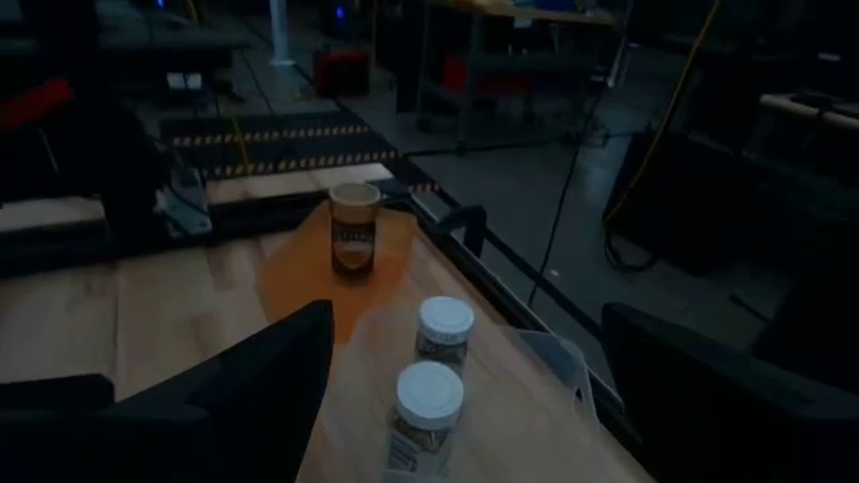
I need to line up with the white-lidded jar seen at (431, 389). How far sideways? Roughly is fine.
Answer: 12 mm to the left.
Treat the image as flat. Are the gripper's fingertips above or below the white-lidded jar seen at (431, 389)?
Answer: In the image, the gripper's fingertips are above the white-lidded jar seen at (431, 389).
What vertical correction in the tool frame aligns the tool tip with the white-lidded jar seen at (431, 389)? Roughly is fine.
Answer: About 134 mm down.
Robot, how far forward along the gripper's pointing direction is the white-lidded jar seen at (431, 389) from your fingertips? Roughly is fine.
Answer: Close to 139 mm.
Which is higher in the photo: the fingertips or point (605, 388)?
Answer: In the photo, the fingertips appear higher than point (605, 388).
